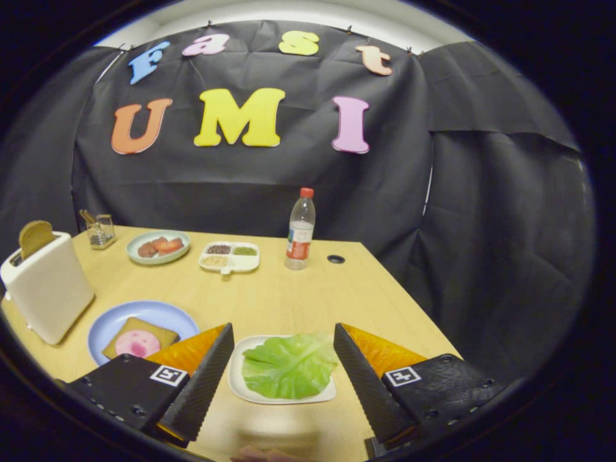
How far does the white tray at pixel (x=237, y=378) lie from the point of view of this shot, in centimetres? 19.2 centimetres.
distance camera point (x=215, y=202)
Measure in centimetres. 76.5 centimetres.
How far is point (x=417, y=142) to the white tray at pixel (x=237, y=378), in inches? 43.0 inches.
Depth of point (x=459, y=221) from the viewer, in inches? 26.4 inches.
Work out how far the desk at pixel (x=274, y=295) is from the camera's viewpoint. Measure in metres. 0.407 metres.
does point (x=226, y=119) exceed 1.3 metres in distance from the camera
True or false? False.
